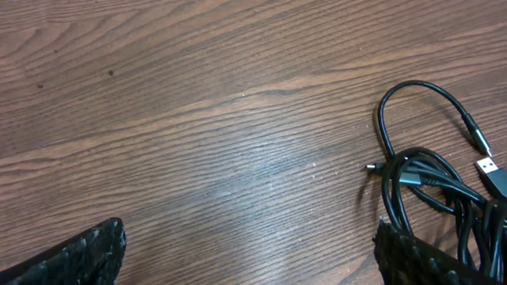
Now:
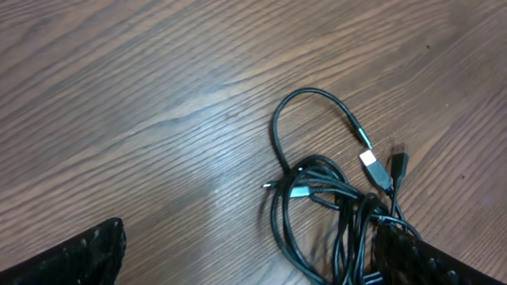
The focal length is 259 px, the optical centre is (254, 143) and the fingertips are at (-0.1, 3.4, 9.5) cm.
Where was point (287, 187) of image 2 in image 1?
[397, 168]
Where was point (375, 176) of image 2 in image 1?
[498, 185]
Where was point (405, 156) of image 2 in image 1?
out of view
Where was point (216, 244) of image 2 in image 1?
[308, 218]
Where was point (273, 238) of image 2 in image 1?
[373, 227]
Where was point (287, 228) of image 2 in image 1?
[402, 215]
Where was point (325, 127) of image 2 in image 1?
[434, 126]
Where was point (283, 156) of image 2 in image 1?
[389, 142]
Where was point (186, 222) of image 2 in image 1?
[281, 188]
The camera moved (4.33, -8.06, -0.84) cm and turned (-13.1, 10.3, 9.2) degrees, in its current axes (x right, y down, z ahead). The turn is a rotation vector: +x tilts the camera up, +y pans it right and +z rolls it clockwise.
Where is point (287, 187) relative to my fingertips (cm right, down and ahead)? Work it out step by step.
Same point in image 1: (397, 168)
Lens distortion: small
Corrected for the turn = (397, 168) rotated by (13.1, -10.3, -9.2) degrees = (340, 91)
Shift in y = 91 - 187 = -96 px
Pixels from centre = 91 - 143 = -52 px
Depth = (focal length * move down - pixels from centre * move ahead) / shift = (259 * (-8.06) - (-52) * (-0.84)) / (-96) = (-2087.54 - 43.68) / (-96) = -2131.22 / (-96) = 22.2 cm
Right of the camera = (x - centre x) * depth / focal length = (287 - 254) * 22.2 / 259 = 2.8 cm
Down from the camera = (y - centre y) * depth / focal length = (187 - 143) * 22.2 / 259 = 3.8 cm
Offset = (right, down, depth) - fingertips = (2.8, 3.8, 22.2) - (-0.1, 3.4, 9.5) = (2.9, 0.4, 12.7) cm
Would the fingertips close on that exact spot? no
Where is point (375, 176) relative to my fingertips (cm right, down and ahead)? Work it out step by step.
Same point in image 1: (498, 185)
Lens distortion: small
Corrected for the turn = (498, 185) rotated by (13.1, -10.3, -9.2) degrees = (422, 93)
Shift in y = 93 - 176 = -83 px
Pixels from centre = 93 - 143 = -50 px
Depth = (focal length * move down - pixels from centre * move ahead) / shift = (259 * (-8.06) - (-50) * (-0.84)) / (-83) = (-2087.54 - 42) / (-83) = -2129.54 / (-83) = 25.7 cm
Right of the camera = (x - centre x) * depth / focal length = (375 - 254) * 25.7 / 259 = 12.0 cm
Down from the camera = (y - centre y) * depth / focal length = (176 - 143) * 25.7 / 259 = 3.3 cm
Offset = (right, down, depth) - fingertips = (12.0, 3.3, 25.7) - (-0.1, 3.4, 9.5) = (12.1, -0.1, 16.2) cm
Would the fingertips close on that exact spot? no
